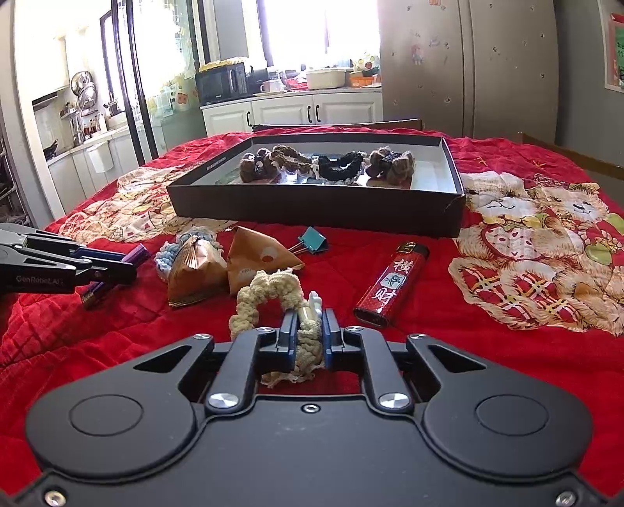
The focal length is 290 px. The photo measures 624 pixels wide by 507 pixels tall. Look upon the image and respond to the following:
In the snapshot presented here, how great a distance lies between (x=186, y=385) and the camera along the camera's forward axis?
0.061 metres

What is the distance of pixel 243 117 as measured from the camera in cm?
189.3

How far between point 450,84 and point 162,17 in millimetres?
2110

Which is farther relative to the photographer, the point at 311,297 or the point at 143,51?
the point at 143,51

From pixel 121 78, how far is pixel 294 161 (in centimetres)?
178.5

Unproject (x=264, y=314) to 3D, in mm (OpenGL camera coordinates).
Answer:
(-28, -43, -177)

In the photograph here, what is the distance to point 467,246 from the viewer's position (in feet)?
0.730

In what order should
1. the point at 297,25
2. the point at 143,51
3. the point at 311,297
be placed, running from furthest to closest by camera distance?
the point at 297,25
the point at 143,51
the point at 311,297

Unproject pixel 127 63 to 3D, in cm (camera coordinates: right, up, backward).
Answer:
(-117.5, 117.0, -131.8)

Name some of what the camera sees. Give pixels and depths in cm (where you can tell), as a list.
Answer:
- red lighter [392,284]: 18.3 cm
- purple lighter [137,252]: 23.6 cm
- teal binder clip [312,240]: 24.5 cm
- cream crochet hair tie [269,288]
- box [312,210]: 26.6 cm

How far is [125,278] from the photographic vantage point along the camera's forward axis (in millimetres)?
215

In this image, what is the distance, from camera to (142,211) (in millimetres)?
363

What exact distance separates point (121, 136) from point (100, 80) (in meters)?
1.573

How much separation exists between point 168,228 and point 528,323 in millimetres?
353

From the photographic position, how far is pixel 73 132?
2688mm

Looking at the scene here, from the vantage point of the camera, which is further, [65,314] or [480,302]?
[65,314]

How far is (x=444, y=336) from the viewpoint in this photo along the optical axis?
0.496 ft

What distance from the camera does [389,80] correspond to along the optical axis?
3.828 feet
